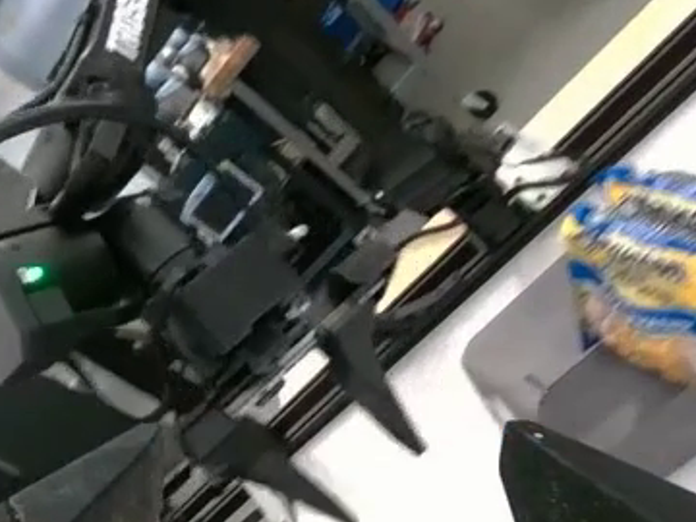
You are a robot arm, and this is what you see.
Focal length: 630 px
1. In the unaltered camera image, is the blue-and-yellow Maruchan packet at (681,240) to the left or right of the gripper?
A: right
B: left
A
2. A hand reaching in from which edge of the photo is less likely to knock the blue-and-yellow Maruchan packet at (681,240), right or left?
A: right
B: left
B
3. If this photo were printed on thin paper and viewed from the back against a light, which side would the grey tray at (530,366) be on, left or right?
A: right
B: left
B
